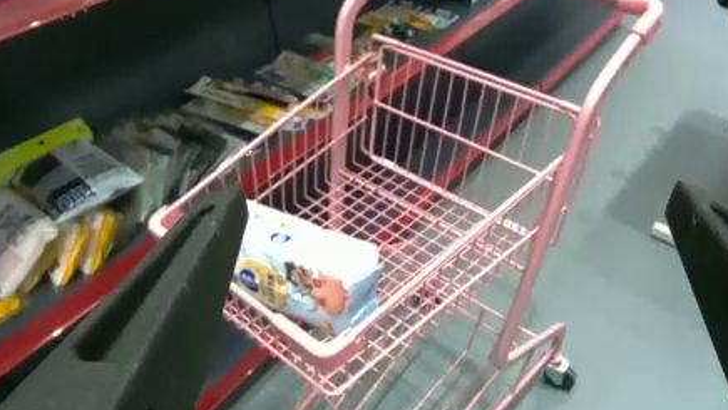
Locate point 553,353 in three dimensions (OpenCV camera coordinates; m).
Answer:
(0.414, 0.329, 1.180)

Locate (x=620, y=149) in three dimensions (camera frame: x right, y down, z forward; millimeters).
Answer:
(871, -189, 1830)

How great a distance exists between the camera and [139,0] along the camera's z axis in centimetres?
109.5

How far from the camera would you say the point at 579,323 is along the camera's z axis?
53.94 inches

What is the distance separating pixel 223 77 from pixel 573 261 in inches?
40.92

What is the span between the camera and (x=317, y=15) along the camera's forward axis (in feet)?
4.753

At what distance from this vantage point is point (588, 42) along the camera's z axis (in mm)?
2093

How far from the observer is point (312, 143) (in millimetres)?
1203

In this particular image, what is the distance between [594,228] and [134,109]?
1259 millimetres

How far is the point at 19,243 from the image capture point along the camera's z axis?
2.968ft

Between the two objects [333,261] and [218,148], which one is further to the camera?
[218,148]

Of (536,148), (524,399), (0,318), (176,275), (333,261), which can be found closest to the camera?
(176,275)

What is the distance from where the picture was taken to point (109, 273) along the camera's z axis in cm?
92.9

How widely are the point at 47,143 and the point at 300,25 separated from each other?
668 millimetres

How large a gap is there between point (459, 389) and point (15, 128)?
104.0cm

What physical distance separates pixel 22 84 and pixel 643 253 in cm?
152.2

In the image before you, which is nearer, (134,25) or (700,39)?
(134,25)

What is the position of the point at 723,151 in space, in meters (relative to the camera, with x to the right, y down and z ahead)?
(1.237, -0.186, 1.812)

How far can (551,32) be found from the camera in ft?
6.898

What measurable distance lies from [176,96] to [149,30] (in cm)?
15.3

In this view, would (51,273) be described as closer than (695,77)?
Yes

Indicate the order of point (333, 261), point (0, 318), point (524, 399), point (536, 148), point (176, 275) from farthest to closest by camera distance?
point (536, 148) > point (524, 399) > point (0, 318) > point (333, 261) > point (176, 275)

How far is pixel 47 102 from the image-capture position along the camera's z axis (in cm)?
105.8
